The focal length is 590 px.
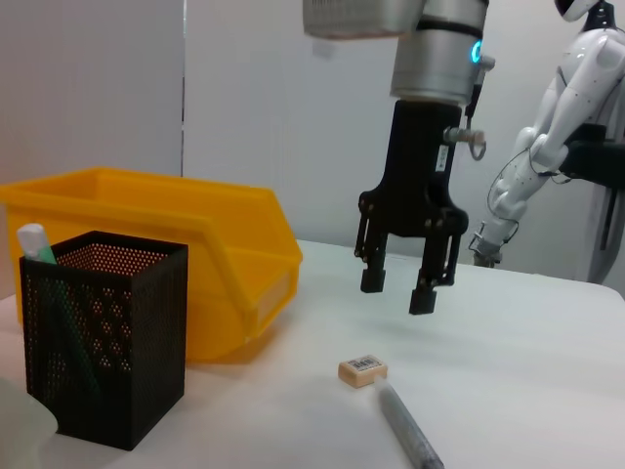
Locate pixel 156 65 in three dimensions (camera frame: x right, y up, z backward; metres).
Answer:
(-0.195, 0.224, -0.783)

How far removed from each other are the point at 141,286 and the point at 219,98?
0.57 meters

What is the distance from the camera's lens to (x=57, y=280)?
1.103ft

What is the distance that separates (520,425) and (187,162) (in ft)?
2.04

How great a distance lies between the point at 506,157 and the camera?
2524mm

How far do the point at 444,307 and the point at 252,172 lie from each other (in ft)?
1.23

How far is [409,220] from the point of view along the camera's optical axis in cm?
43.4

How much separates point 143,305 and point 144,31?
1.662 ft

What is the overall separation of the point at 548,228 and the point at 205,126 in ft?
6.57

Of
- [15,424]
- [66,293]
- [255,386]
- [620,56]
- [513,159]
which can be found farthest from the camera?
[513,159]

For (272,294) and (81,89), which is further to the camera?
(81,89)

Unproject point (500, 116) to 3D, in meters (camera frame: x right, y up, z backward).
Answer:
(0.809, 0.501, -2.489)

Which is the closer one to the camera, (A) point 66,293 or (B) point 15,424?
(B) point 15,424

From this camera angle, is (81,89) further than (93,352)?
Yes

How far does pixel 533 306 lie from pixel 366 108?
0.35 meters

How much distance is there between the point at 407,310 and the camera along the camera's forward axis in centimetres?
61.4

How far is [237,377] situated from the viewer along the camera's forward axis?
0.45 m

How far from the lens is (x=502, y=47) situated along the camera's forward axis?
7.953ft

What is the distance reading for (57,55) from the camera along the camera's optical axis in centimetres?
59.5

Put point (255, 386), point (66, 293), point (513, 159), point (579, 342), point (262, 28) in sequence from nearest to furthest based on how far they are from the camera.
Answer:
point (66, 293), point (255, 386), point (579, 342), point (262, 28), point (513, 159)

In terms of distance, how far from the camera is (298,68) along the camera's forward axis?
2.724 feet

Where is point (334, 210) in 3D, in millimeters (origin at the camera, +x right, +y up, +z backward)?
(42, 39, -870)

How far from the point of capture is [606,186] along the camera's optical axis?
1905 millimetres
